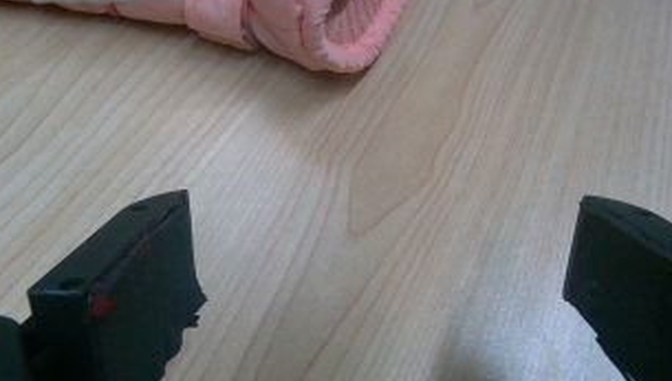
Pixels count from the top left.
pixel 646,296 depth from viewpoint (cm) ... 7.4
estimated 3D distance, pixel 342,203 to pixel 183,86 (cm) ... 7.5
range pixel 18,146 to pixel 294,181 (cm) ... 8.9
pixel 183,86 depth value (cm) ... 17.1
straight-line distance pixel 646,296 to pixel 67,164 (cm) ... 15.4
